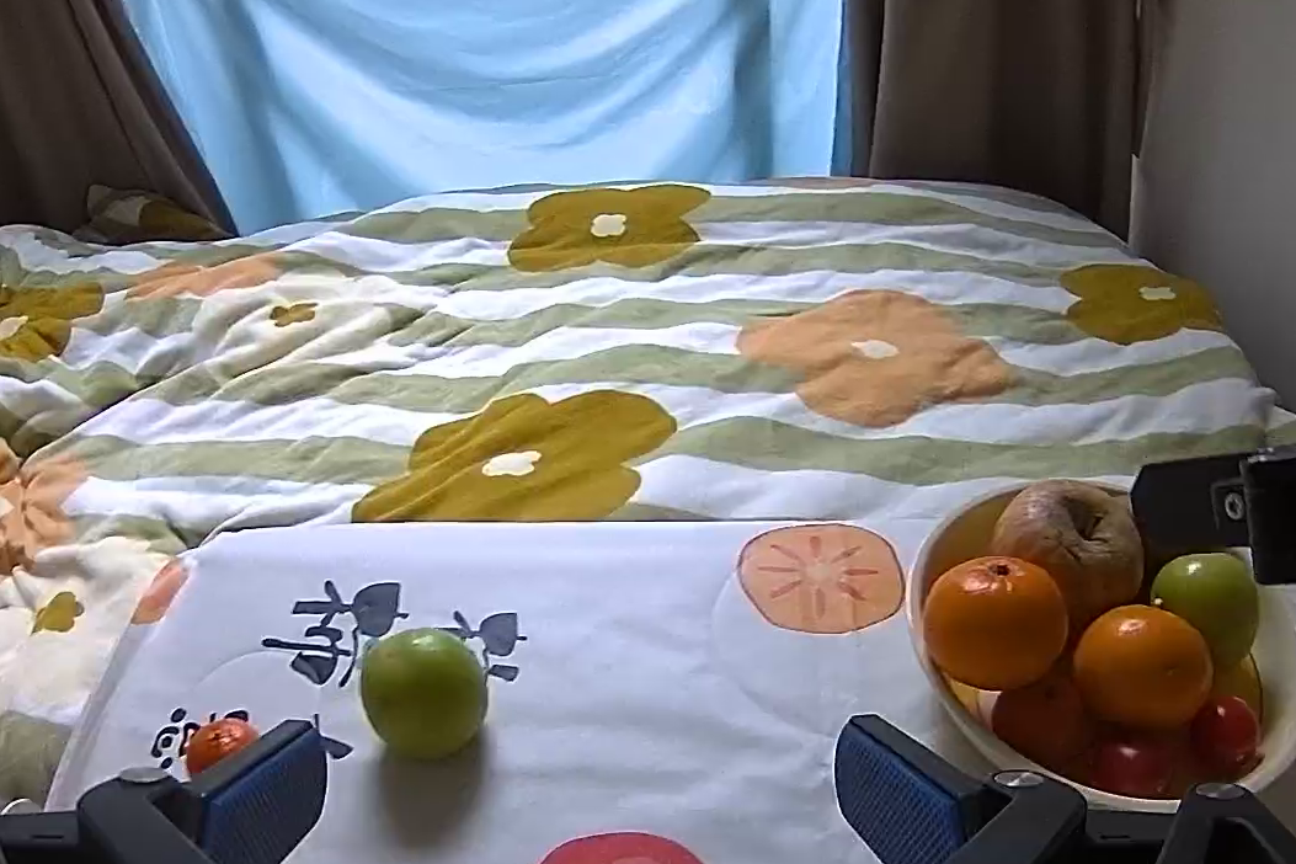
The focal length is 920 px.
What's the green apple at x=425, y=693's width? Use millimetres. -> My estimate is 52 millimetres.
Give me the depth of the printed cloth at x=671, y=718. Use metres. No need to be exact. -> Looks like 0.38 metres.
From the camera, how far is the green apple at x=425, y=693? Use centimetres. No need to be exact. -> Roughly 36 centimetres from the viewpoint.
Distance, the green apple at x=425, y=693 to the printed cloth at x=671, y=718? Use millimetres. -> Looks like 103 millimetres.
